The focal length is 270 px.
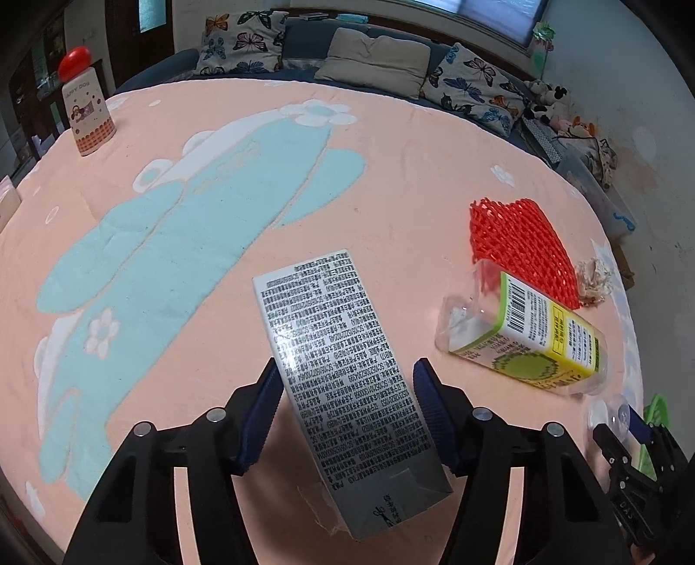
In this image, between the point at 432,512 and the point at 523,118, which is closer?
the point at 432,512

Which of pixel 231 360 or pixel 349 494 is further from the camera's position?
pixel 231 360

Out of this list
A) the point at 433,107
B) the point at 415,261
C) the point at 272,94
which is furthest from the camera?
the point at 433,107

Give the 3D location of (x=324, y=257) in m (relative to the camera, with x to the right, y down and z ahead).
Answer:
(-0.009, -0.015, 0.104)

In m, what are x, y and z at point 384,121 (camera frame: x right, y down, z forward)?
(0.049, -0.229, 0.295)

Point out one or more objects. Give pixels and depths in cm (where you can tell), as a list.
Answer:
- grey milk carton [348, 383]: 8.6 cm
- red-capped bottle [85, 109]

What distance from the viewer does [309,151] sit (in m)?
0.24

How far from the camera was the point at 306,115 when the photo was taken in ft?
0.91

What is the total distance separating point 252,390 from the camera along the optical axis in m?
0.09

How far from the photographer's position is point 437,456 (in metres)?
0.08

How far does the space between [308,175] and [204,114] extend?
0.22 metres

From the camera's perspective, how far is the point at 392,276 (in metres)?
0.18

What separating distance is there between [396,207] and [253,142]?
0.17 meters

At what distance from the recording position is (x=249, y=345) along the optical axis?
0.494ft

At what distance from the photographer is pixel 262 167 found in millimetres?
223

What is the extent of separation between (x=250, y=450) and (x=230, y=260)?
0.14m

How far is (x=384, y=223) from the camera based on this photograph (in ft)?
0.68

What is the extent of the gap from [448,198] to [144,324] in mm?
279
